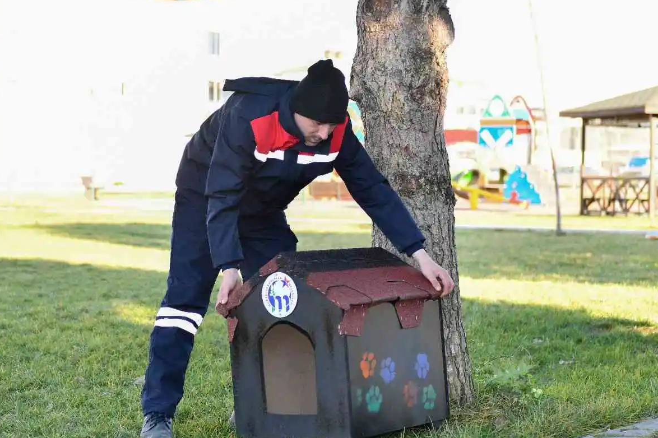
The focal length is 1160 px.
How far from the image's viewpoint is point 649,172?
2643 centimetres

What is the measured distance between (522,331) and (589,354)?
1.14 m

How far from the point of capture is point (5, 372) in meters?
6.55

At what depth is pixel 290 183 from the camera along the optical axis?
188 inches

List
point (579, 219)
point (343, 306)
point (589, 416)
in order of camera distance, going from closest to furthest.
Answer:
1. point (343, 306)
2. point (589, 416)
3. point (579, 219)

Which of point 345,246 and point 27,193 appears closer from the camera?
point 345,246

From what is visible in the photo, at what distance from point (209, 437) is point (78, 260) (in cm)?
973

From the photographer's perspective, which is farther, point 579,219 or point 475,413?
point 579,219

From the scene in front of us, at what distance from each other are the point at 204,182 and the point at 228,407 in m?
1.28

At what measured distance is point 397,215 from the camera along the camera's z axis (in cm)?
501

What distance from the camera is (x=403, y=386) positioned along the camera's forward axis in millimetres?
4755

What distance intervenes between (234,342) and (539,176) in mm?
32949

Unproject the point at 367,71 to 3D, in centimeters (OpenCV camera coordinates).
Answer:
(19, -72, 565)

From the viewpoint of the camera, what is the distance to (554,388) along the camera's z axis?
237 inches

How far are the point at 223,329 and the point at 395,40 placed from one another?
3646 millimetres

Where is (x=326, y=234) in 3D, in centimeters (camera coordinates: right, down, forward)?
(-4, 27, 2007)

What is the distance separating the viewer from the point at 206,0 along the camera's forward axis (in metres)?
69.4

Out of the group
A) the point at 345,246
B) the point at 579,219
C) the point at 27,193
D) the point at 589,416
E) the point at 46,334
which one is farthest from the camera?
the point at 27,193

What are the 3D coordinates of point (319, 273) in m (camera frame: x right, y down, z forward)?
(-0.04, 0.21, 4.55)

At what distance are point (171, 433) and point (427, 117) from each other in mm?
1931

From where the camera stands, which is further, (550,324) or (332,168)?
(550,324)

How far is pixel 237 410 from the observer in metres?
4.80

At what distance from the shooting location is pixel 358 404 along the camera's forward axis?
4.50 meters
